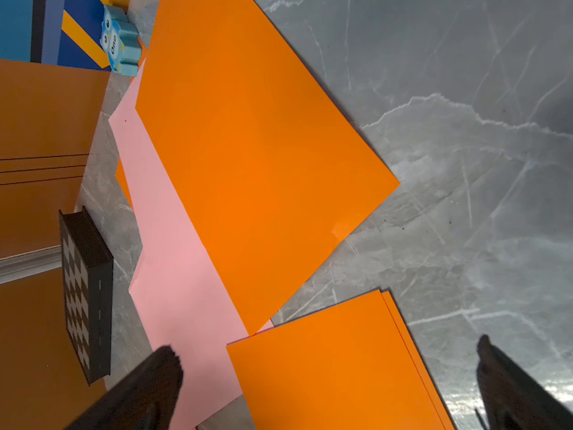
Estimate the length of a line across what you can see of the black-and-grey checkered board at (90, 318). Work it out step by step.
Physical size ~ 34.2 cm
Edges: (84, 207), (94, 381)
Apparent size = sqrt((94 - 84)**2 + (381 - 207)**2) = 174 px
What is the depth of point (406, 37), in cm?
15.9
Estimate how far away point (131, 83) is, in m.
0.382
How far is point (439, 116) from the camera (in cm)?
15.4
